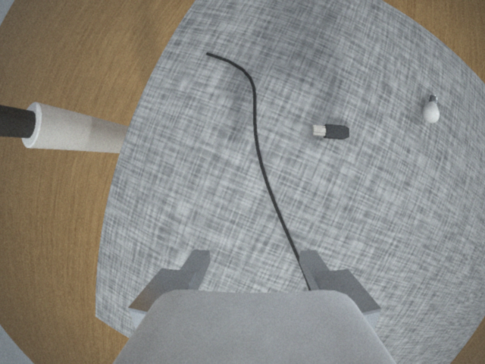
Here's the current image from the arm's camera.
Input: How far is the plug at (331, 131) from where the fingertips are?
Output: about 0.168 m
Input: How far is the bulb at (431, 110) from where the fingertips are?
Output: about 0.299 m
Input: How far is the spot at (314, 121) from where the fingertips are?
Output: about 0.177 m
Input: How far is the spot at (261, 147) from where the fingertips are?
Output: about 0.139 m
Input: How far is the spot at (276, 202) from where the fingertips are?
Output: about 0.107 m
